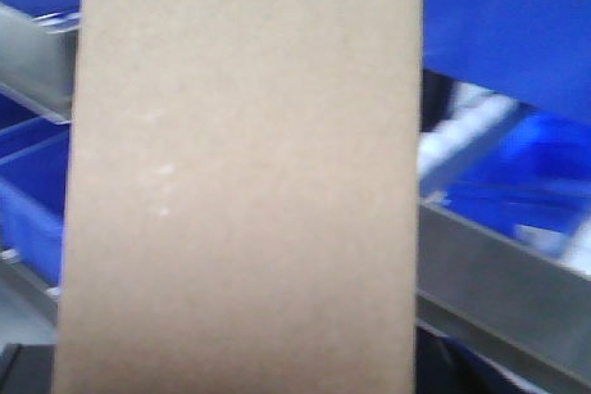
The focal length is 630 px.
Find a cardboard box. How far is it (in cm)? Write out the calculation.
Position in the image: (235, 231)
Opposite edges: (67, 227), (415, 234)
Size in the image = √((415 - 67)² + (234 - 227)²) = 348 px
Actual size ≈ 4.7 cm
Distance from the camera = focal length · actual size / size in the image = 630 · 4.7 / 348 = 8.5 cm
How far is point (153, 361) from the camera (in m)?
0.084
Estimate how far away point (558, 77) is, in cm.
53.7
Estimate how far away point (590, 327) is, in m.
0.414
